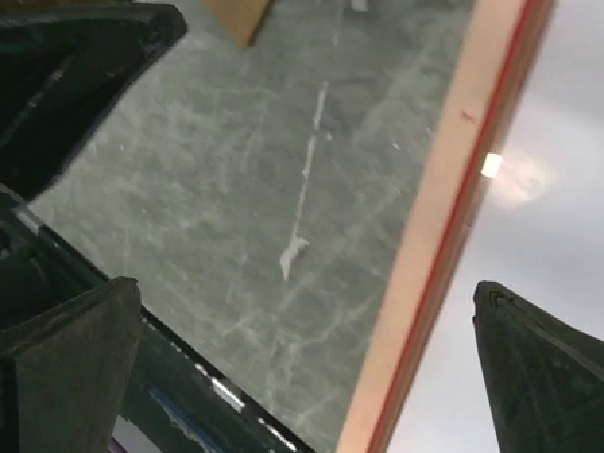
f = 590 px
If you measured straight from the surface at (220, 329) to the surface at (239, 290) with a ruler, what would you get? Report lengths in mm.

It comes to 41 mm.

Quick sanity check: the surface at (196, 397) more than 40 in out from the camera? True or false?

false

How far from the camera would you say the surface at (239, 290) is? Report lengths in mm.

Maybe 355 mm.

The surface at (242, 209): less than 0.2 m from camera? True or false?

false

